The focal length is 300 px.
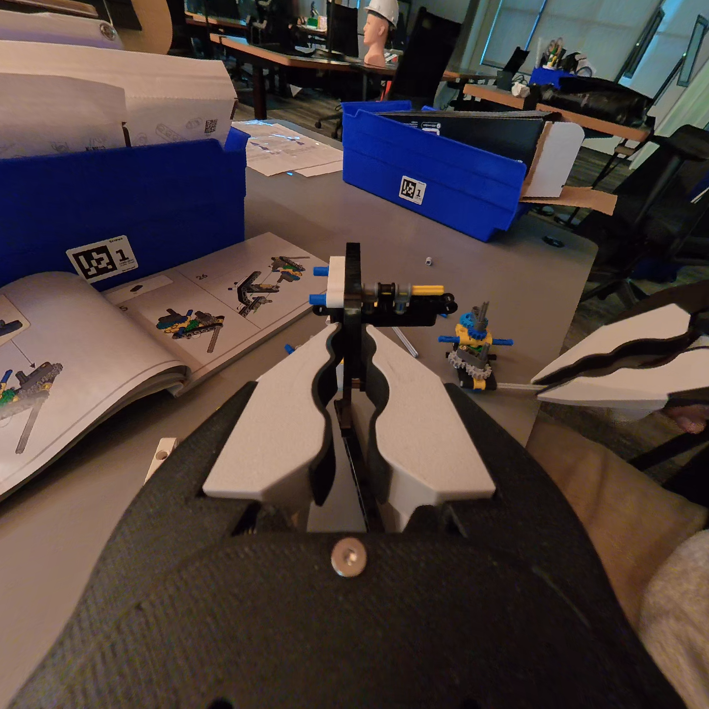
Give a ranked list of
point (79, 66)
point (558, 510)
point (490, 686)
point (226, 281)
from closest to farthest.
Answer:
1. point (490, 686)
2. point (558, 510)
3. point (79, 66)
4. point (226, 281)

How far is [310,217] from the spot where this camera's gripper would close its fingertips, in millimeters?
306

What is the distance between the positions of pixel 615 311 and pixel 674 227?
655 millimetres

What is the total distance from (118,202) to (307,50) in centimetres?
282.6

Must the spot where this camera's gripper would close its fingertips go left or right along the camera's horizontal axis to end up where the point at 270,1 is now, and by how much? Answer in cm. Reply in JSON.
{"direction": "left", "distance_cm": 48.9}

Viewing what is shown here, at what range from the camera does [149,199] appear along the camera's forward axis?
228mm

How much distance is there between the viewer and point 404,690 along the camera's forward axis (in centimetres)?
3.8

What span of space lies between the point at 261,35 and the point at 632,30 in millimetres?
5992

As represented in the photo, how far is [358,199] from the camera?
467mm

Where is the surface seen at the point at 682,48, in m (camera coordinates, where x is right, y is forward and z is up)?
(4.600, 4.166, 4.285)

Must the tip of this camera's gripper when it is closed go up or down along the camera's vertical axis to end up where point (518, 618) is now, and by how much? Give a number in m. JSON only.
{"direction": "down", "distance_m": 0.053}

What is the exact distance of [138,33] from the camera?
11.93 inches

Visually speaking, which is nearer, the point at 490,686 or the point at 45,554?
the point at 490,686

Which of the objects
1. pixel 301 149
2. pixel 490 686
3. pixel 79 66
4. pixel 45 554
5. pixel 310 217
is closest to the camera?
pixel 490 686

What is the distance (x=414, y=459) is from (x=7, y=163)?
257 millimetres

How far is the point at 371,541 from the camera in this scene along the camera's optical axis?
52 millimetres

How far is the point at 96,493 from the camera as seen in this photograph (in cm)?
15.3

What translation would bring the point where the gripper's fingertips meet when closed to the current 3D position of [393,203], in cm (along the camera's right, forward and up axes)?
(6.3, 32.4, 22.8)

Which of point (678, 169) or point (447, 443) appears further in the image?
point (678, 169)

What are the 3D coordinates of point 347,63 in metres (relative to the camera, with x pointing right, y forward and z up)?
(-0.048, 1.975, 1.933)

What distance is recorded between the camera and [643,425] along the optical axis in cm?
118.3

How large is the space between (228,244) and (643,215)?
168.3cm

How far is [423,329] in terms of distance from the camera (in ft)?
0.917

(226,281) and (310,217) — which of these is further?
(310,217)

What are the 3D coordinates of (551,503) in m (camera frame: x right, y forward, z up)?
(0.041, 0.062, -0.031)

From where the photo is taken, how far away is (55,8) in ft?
0.846

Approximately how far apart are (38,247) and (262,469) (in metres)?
0.245
